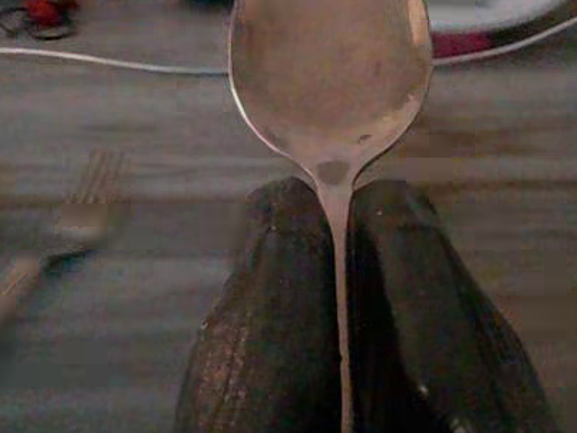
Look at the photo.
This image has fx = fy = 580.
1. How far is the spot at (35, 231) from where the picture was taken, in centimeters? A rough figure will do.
That's 24cm.
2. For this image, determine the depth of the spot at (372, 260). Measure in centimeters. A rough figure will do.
It's roughly 7cm from the lens.
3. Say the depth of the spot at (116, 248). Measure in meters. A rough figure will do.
Depth: 0.23m.
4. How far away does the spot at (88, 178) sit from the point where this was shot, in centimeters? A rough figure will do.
I'd say 28cm.
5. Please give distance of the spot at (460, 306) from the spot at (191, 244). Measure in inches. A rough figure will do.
Somewhere around 7in.
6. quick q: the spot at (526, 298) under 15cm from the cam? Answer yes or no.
No.
